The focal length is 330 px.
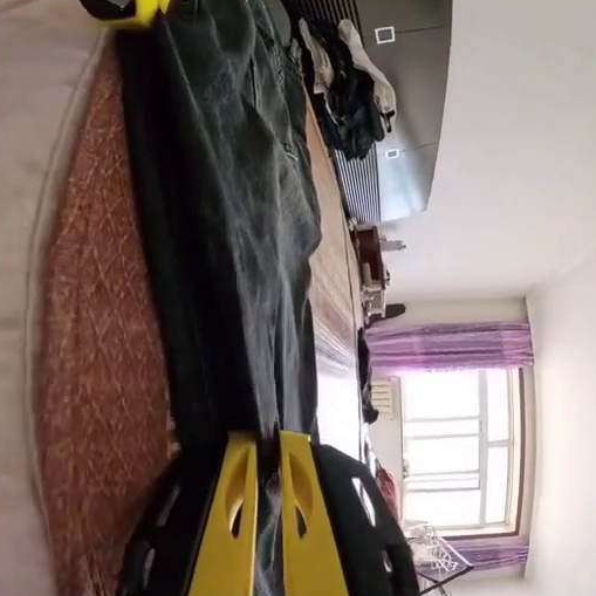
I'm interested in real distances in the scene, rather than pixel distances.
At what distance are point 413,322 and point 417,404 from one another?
115.0cm

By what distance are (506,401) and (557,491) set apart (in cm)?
146.8

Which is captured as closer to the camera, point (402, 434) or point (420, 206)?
point (420, 206)

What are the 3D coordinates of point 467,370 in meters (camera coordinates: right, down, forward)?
(2.335, 0.865, 4.177)

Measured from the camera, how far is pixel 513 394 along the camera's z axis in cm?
403.4

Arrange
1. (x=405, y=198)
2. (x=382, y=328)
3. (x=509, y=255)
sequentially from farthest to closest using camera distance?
(x=382, y=328) > (x=509, y=255) > (x=405, y=198)

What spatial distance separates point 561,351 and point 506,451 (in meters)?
1.625

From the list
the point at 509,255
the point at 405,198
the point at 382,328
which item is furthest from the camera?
the point at 382,328

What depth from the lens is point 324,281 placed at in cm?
76.8

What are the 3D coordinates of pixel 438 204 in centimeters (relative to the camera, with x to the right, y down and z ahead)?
(110.3, -79.2, 257.1)

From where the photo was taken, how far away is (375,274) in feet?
9.191

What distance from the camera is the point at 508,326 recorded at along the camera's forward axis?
421.3cm

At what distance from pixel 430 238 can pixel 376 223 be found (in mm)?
697

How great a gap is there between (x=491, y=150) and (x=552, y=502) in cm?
394.6

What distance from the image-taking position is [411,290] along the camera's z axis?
14.099 ft

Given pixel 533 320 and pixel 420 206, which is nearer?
pixel 420 206

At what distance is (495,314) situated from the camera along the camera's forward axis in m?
4.338

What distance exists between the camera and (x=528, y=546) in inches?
119.51

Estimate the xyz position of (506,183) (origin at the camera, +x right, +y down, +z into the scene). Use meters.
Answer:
(1.515, -0.942, 2.220)

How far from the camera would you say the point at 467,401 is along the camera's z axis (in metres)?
4.223

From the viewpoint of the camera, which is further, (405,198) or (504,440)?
(504,440)

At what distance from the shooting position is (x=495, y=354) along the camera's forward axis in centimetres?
413.2

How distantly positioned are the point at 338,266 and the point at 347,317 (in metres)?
0.169
